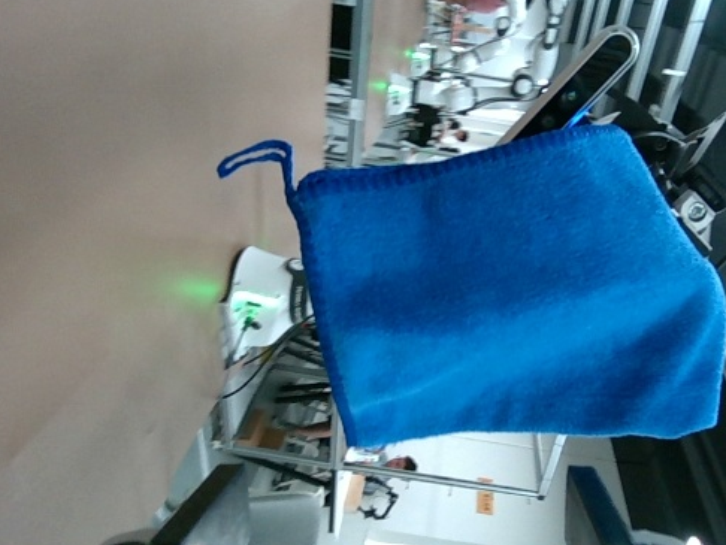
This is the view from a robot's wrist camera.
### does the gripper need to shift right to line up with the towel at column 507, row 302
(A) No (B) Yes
B

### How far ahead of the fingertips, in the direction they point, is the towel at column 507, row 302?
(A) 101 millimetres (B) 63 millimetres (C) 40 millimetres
A

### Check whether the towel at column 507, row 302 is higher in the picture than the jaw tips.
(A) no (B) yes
B

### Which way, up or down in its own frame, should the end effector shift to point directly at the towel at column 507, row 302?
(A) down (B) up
B

